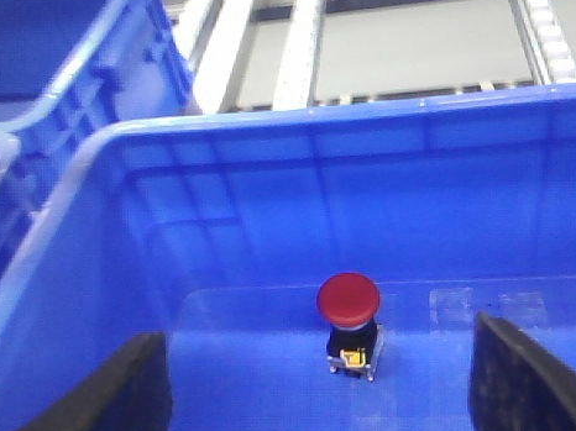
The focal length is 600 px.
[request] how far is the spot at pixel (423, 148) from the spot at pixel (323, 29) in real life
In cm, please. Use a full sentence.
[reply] The direct distance between the spot at pixel (323, 29) and the spot at pixel (423, 148) works out to 53 centimetres.
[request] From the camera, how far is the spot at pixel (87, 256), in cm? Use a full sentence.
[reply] The distance between the lens and the spot at pixel (87, 256) is 35 centimetres.
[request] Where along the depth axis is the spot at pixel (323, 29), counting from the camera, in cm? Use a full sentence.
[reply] Seen from the camera, the spot at pixel (323, 29) lies at a depth of 83 centimetres.
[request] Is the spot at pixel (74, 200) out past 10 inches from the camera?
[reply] Yes
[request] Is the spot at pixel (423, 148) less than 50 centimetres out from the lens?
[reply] Yes
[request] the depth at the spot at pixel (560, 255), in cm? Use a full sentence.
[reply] Seen from the camera, the spot at pixel (560, 255) lies at a depth of 41 centimetres.
